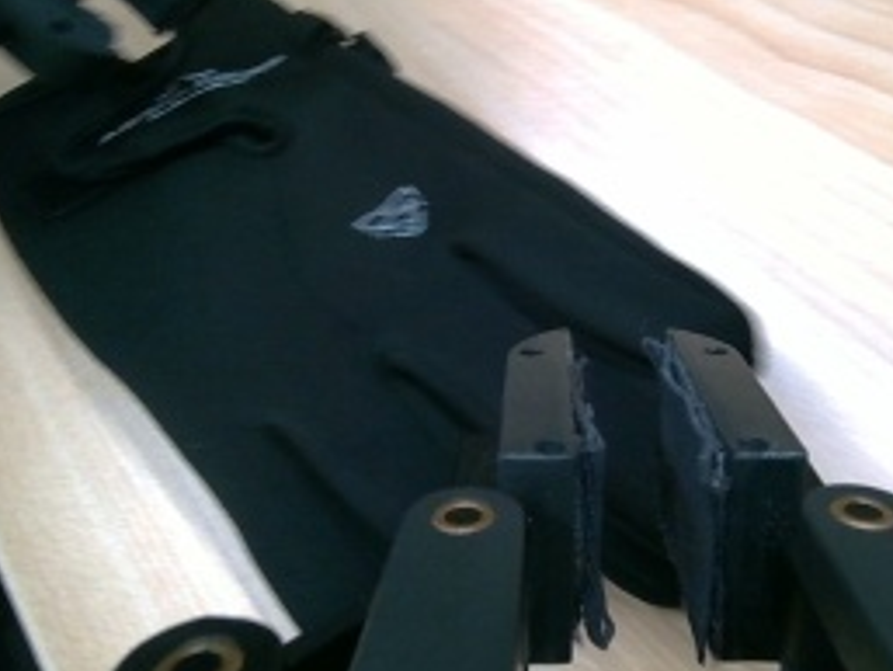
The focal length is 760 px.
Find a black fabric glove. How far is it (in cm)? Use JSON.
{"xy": [300, 252], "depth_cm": 17.9}
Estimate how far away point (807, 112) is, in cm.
19.2
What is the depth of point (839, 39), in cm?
20.2
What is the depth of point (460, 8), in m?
0.23
